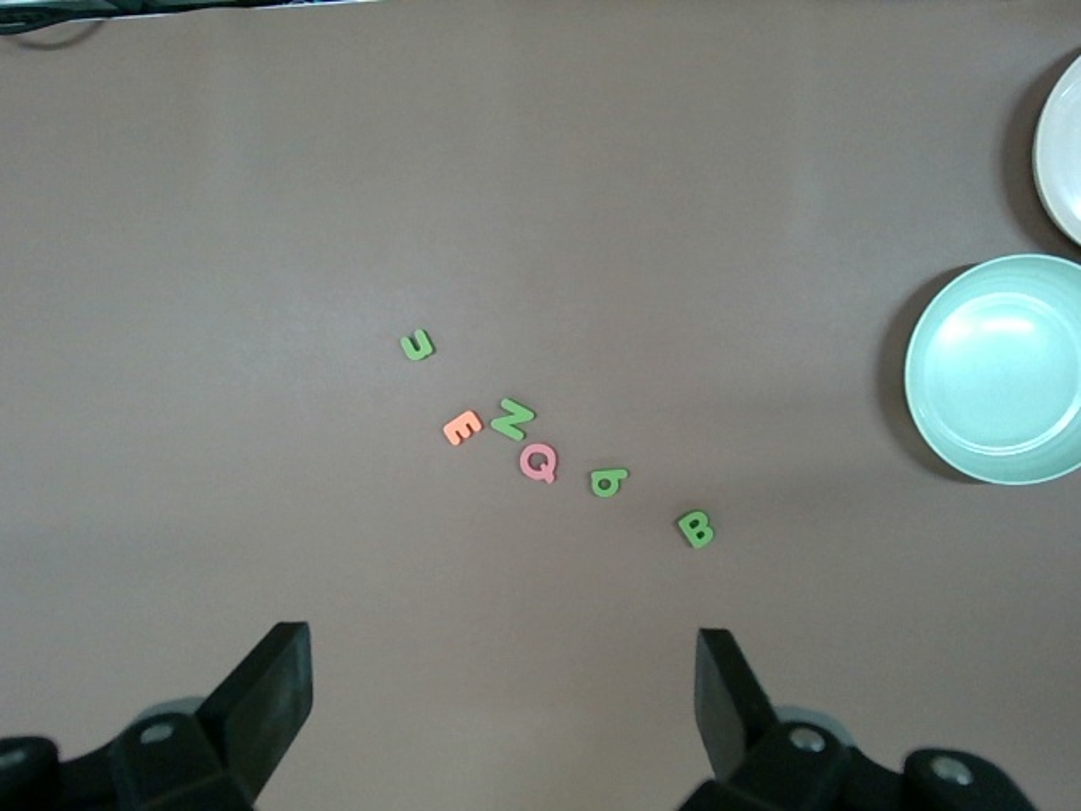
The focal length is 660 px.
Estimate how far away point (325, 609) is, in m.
0.620
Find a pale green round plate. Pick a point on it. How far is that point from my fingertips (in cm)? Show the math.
Where the fingertips would meet: at (504, 660), depth ≈ 16.4 cm
Pale green round plate: at (992, 364), depth ≈ 57.5 cm
Forward = object depth − fingertip depth = 57.5 − 16.4 = 41.1 cm
Right of the fingertips ≈ 40.6 cm
Down from the fingertips ≈ -10.5 cm
Straight-line distance = √(forward² + right² + down²) = √(41.1² + 40.6² + (-10.5)²) = 58.7 cm
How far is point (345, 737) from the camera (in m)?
0.629
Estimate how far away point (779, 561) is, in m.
0.602
